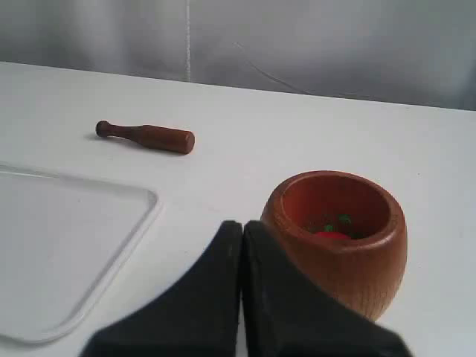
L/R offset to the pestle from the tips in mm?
left by 125 mm

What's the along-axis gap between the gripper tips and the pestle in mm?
395 mm

